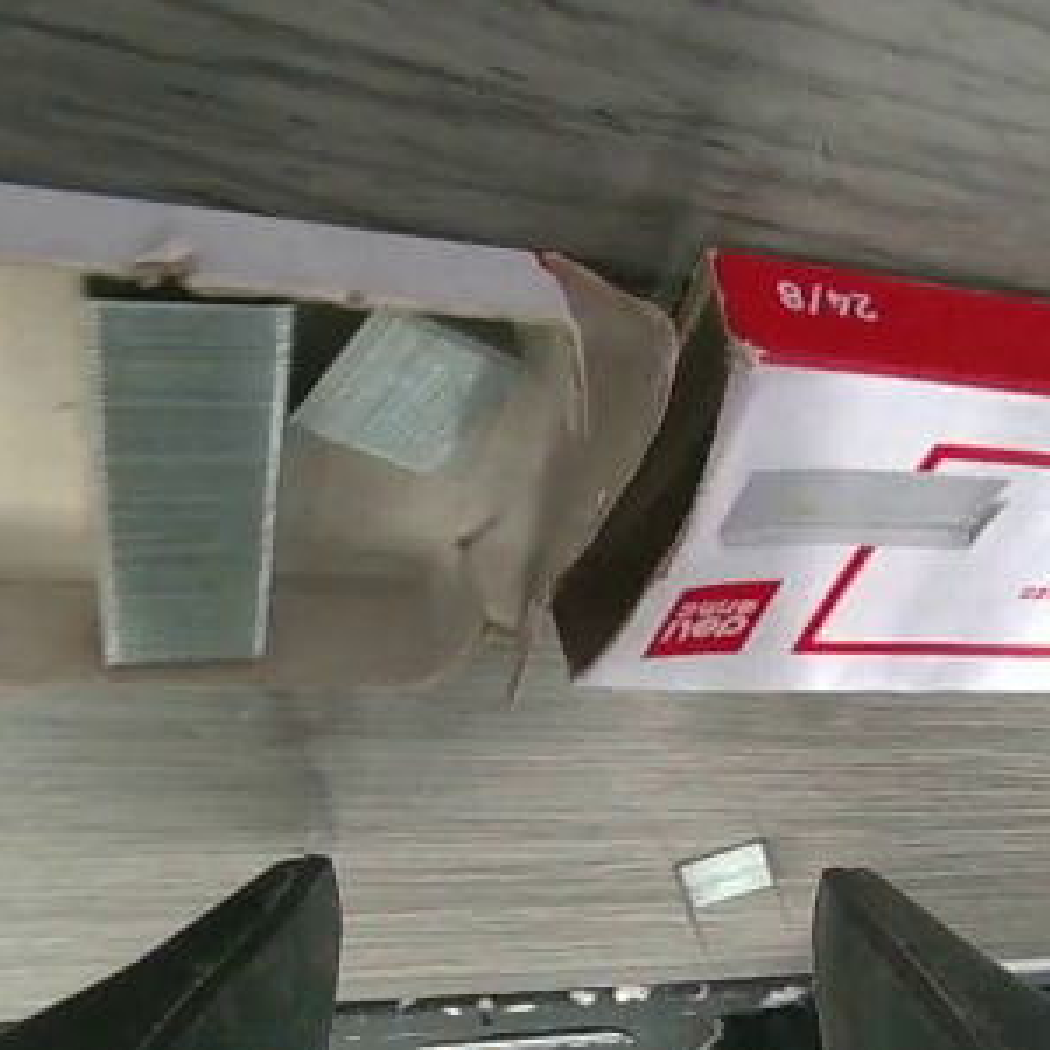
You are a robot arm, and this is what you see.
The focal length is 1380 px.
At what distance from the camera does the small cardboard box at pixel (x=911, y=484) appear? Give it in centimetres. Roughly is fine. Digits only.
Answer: 11
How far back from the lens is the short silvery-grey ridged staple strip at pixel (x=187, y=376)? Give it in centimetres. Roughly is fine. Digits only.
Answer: 9
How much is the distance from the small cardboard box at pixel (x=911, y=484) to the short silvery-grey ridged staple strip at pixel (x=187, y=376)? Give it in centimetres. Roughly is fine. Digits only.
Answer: 6
